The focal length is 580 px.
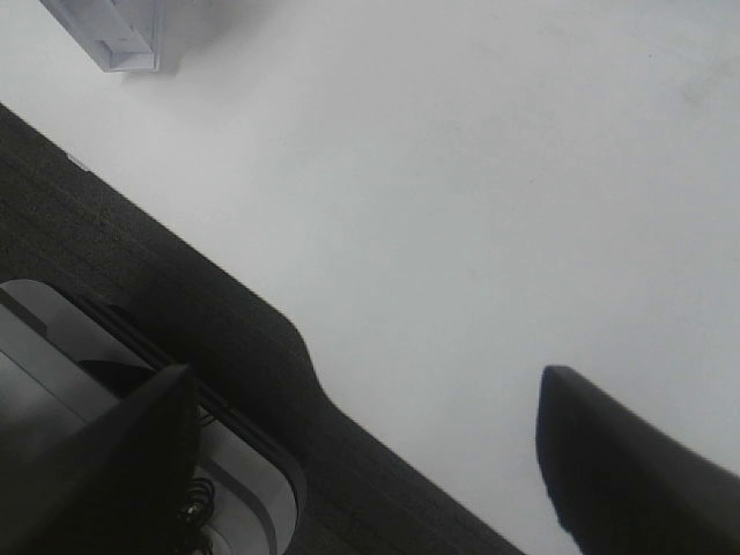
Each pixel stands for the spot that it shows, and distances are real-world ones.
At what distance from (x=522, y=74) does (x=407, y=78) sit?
0.077 meters

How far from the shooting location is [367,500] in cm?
109.6

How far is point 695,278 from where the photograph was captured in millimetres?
362

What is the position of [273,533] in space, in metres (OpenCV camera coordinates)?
(-0.125, 0.358, 0.749)

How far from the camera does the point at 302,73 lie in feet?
1.290

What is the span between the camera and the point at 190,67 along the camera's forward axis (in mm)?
394

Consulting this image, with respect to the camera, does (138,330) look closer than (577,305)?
No

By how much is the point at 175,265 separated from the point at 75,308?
12.14 inches

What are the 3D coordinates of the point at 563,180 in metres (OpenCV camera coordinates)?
(0.126, -0.048, 0.376)

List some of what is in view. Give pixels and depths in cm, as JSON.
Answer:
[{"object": "dark edge strip", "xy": [175, 301], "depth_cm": 117.7}]

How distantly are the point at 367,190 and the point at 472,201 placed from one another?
2.70 inches

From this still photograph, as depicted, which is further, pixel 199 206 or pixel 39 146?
pixel 39 146

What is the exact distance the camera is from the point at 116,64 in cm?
37.8

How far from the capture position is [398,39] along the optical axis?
0.399m

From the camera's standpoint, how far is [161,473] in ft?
0.323

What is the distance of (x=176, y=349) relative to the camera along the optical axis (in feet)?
3.805

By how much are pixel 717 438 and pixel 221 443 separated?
28.93 inches

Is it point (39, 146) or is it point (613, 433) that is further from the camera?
point (39, 146)
